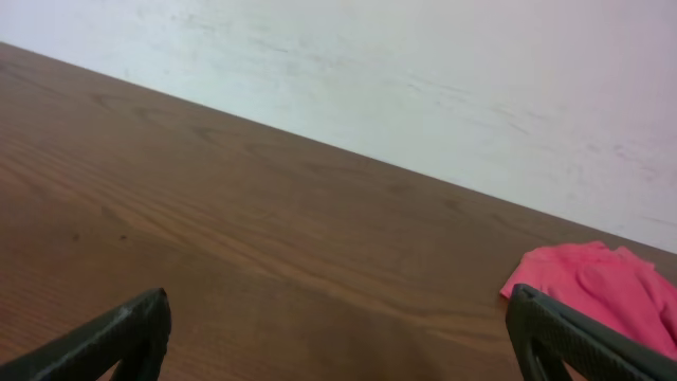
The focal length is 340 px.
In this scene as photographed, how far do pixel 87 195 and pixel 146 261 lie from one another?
0.124 metres

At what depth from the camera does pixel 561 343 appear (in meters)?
0.074

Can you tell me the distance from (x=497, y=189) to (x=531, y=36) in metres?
0.233

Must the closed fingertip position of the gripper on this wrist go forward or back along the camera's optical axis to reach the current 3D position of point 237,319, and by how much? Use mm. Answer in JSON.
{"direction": "forward", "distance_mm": 183}

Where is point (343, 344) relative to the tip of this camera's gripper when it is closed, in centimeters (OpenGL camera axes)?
(0.7, -9.3, -18.7)

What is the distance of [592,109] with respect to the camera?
19.12 inches

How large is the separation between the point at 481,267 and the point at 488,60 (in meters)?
0.295

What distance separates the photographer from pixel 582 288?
15.97 inches

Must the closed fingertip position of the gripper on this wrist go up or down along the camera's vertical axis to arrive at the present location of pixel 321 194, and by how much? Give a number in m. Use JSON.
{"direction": "up", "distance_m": 0.028}

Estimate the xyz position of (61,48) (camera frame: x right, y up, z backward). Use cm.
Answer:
(-54.1, 27.8, -67.2)

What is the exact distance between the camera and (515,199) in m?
0.563

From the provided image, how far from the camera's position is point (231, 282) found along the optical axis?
1.014 ft

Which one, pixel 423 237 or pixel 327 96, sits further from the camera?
pixel 327 96

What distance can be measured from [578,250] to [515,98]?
229 millimetres

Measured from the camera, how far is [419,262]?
1.287ft

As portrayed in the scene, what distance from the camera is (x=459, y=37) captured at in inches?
19.40

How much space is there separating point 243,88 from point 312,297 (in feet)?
1.398

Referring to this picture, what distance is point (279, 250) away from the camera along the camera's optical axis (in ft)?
1.176

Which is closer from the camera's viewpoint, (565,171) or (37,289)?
(37,289)

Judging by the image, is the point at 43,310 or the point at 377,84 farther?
the point at 377,84

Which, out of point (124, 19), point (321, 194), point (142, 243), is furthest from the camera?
point (124, 19)

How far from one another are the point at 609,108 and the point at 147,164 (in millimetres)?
634

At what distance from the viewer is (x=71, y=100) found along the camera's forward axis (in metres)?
0.544

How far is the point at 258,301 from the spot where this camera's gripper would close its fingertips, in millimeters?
223

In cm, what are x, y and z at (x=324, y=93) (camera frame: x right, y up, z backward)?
(-1.9, 15.9, -57.5)

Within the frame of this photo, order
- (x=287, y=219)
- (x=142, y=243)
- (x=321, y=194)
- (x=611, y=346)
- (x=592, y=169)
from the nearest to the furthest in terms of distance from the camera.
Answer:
(x=611, y=346), (x=142, y=243), (x=287, y=219), (x=321, y=194), (x=592, y=169)

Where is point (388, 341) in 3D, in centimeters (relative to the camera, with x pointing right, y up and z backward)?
(4.6, -13.1, -29.3)
